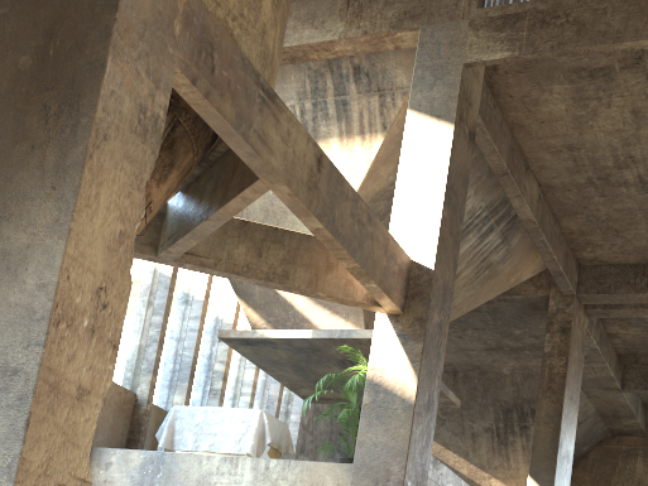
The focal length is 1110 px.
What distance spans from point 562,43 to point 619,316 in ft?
27.4

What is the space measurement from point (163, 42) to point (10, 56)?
0.88 meters

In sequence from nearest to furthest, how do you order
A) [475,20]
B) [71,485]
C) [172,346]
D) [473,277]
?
1. [71,485]
2. [475,20]
3. [473,277]
4. [172,346]

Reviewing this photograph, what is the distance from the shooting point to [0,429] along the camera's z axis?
213 inches

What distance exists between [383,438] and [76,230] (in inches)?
272

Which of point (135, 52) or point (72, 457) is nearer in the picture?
point (72, 457)

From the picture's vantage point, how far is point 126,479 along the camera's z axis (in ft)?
44.7

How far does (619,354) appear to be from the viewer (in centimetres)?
2384

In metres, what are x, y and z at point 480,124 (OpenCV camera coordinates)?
(1.97, -1.46, 14.96)

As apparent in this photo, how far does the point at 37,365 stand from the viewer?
216 inches

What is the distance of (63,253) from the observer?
572cm

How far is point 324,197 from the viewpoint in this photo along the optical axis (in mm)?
10734

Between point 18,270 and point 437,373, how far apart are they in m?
7.65

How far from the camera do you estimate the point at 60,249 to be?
5.74m

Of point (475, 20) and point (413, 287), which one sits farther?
point (475, 20)

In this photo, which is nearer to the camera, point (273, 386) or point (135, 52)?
point (135, 52)

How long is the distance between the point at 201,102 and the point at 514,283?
11656 millimetres

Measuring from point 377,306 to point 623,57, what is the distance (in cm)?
441

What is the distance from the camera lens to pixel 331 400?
18333 millimetres

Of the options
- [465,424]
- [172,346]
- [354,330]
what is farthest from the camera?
[172,346]

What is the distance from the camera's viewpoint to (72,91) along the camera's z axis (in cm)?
616

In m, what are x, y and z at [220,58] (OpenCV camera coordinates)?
(-0.82, -1.42, 9.03)

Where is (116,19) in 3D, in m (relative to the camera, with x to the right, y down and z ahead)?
(-1.13, -1.20, 6.25)
